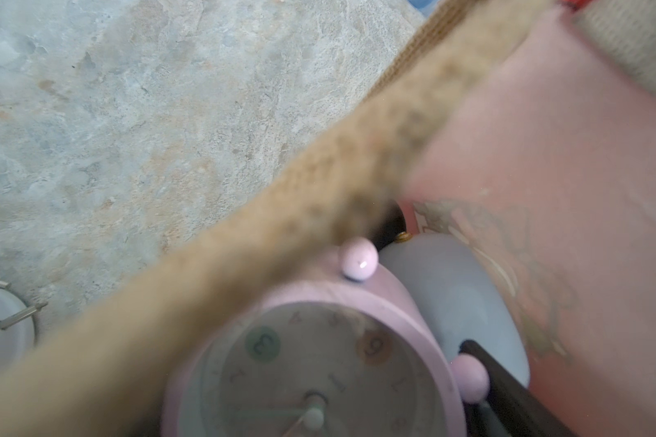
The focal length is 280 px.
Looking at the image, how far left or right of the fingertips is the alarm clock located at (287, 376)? 1.3 cm left.
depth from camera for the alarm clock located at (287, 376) About 7.6 cm.
